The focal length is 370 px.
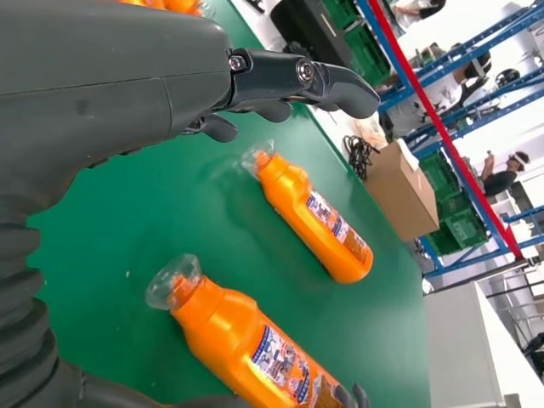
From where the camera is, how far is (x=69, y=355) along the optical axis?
0.269 meters

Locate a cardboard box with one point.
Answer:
(402, 191)

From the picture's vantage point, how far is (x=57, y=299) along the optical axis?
277 mm

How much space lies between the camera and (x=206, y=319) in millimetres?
311

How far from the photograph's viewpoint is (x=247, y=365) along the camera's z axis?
12.31 inches
